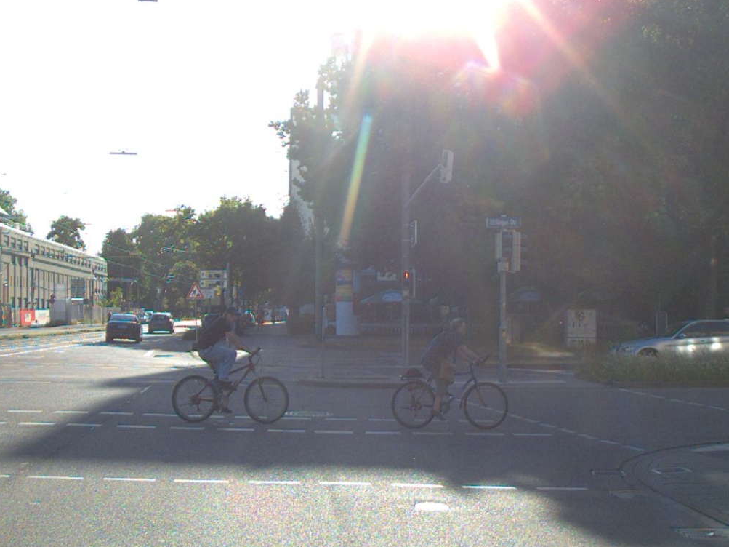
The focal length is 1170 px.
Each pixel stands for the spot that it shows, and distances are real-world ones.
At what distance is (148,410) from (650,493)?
969cm

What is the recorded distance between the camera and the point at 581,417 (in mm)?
18690

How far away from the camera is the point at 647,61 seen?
43688mm

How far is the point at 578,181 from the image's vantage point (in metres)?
41.7

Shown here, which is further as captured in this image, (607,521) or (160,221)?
(160,221)

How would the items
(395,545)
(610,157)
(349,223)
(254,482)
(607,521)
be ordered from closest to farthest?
(395,545) → (607,521) → (254,482) → (610,157) → (349,223)

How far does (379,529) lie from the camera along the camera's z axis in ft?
29.2

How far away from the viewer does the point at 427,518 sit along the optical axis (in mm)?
9499

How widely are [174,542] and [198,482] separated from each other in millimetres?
3034

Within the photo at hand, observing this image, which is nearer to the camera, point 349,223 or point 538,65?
point 538,65

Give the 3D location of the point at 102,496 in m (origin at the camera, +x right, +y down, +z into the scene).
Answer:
(-2.26, 1.84, 10.00)

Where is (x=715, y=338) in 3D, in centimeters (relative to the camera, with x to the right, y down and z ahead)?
(980, 175, 3323)

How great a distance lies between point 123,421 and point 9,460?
4.63m

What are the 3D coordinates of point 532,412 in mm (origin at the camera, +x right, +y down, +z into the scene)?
(2778, 2181, 19485)

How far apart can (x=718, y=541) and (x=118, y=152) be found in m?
49.3

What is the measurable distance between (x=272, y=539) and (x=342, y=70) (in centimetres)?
4447

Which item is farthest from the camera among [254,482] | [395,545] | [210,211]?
[210,211]

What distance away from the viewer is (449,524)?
909cm

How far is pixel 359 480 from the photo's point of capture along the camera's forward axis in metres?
11.5

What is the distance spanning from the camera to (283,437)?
15282 mm

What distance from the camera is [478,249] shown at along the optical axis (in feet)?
144

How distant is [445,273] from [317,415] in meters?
30.9

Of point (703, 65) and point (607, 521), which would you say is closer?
point (607, 521)
